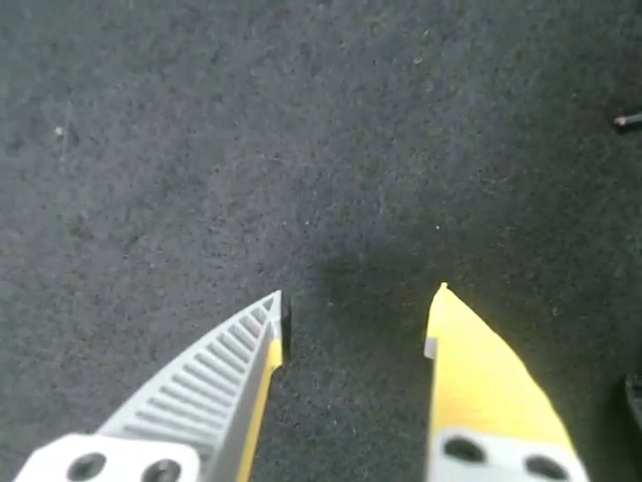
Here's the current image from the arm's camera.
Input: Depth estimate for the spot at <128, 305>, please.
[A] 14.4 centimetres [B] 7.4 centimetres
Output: A
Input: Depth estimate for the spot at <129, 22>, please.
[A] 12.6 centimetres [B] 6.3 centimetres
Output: A
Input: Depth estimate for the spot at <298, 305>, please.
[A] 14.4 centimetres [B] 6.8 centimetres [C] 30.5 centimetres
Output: A
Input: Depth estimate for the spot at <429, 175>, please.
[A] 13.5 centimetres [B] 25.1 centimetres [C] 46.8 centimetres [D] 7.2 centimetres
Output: A
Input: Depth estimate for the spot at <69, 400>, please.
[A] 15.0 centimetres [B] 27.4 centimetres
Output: A
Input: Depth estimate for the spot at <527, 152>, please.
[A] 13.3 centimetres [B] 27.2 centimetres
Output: A
